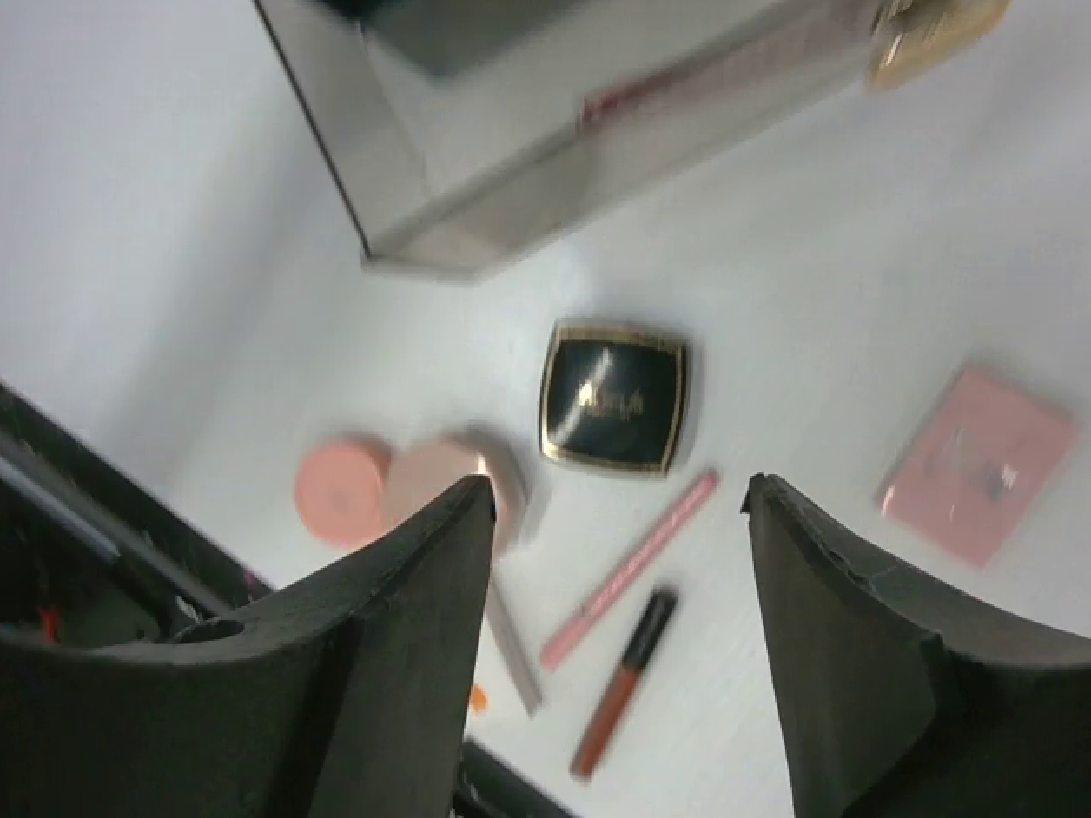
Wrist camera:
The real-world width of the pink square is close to 54 millimeters.
